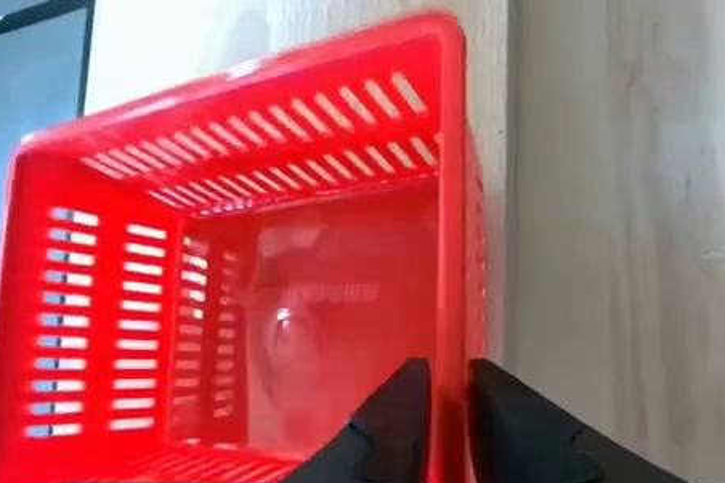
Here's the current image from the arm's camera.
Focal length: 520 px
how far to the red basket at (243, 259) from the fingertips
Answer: I estimate 0.128 m.
